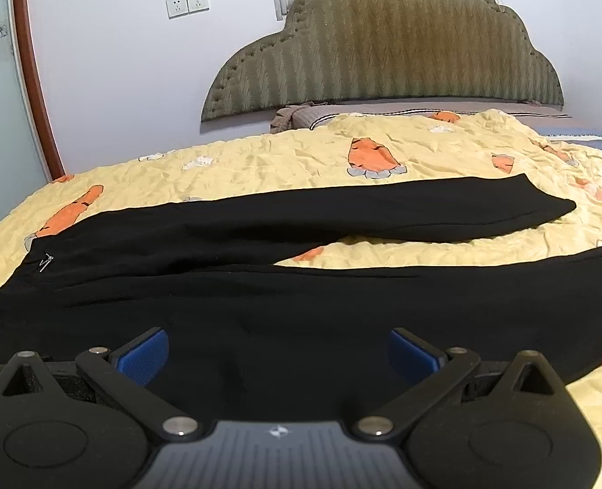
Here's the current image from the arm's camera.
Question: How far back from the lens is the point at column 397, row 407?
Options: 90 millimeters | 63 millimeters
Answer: 63 millimeters

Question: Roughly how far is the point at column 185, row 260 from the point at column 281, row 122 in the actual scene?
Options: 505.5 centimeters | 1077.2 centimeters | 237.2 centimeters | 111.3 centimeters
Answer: 111.3 centimeters

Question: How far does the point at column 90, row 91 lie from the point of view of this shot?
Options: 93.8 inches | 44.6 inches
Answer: 44.6 inches

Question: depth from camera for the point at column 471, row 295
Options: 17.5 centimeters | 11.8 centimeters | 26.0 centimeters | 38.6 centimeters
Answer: 26.0 centimeters

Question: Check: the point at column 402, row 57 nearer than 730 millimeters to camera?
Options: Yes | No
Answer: No

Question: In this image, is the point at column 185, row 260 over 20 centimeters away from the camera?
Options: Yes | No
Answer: Yes

